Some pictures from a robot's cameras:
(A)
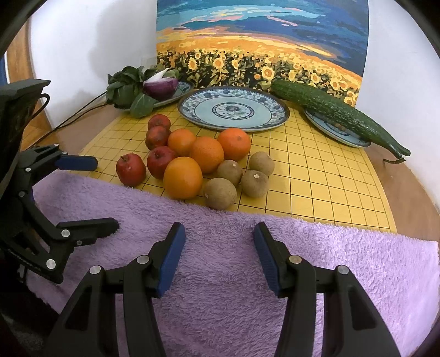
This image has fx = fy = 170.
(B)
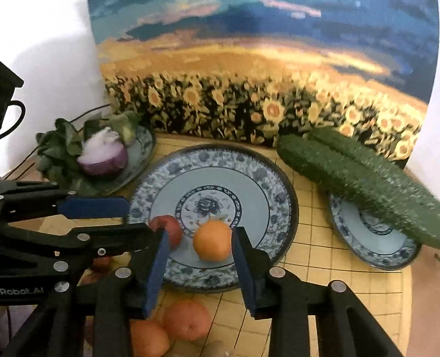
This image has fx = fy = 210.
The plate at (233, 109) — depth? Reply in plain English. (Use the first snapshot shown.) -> Approximately 10.3 inches.
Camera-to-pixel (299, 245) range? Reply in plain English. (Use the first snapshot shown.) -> Roughly 4.5 inches from the viewpoint.
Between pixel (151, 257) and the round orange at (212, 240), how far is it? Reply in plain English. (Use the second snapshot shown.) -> About 3.2 inches apart.
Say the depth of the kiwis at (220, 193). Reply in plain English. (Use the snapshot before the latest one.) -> Roughly 5.1 inches from the viewpoint.
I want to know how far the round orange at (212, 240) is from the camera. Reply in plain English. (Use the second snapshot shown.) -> It's 6.4 inches away.
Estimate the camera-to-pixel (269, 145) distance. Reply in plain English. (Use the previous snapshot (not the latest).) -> It's 8.1 inches away.
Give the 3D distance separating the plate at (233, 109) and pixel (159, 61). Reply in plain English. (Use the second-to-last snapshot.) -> Roughly 10.5 inches.
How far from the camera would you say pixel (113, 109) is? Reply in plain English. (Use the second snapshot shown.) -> Maybe 12.9 inches.
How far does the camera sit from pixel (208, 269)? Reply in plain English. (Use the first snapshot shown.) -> Pixel (208, 269) sits about 4.0 inches away.
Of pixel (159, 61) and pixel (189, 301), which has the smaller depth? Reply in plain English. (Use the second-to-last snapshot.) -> I'd say pixel (189, 301).
